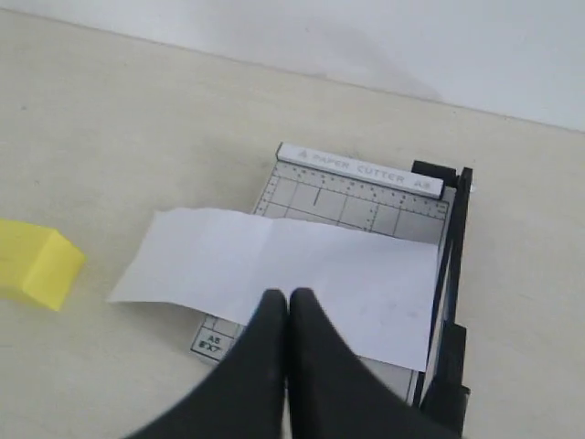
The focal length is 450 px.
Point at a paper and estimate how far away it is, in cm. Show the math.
Location: (210, 261)
Opposite edges: (142, 243), (431, 309)
Apparent size = √((431 − 142)² + (309 − 243)²) = 296 px
Real size ≈ 29.2 cm
Distance from the camera = focal length × real size / apparent size = 450 × 29.2 / 296 = 44.4 cm
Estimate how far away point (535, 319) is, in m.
0.392
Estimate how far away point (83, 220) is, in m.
0.500
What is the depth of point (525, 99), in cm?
48.3
